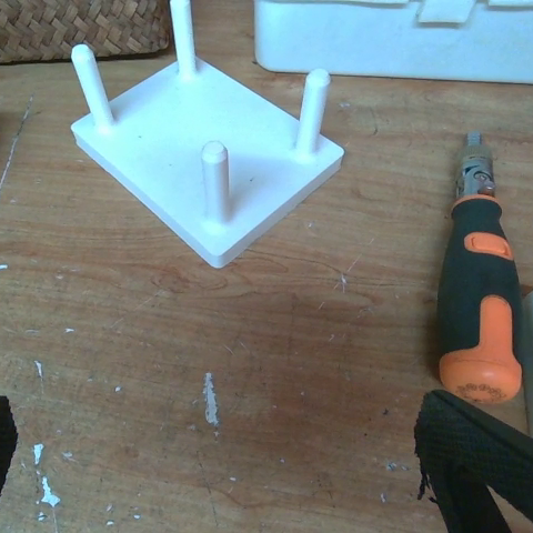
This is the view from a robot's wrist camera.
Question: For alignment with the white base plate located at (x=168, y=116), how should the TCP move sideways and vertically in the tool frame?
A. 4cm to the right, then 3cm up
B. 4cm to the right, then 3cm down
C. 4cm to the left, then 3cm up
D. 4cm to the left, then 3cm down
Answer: C

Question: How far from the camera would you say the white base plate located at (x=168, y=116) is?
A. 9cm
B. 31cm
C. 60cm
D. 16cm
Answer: B

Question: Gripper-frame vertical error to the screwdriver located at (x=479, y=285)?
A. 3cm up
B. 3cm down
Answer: B

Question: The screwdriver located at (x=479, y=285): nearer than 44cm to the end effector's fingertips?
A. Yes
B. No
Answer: A

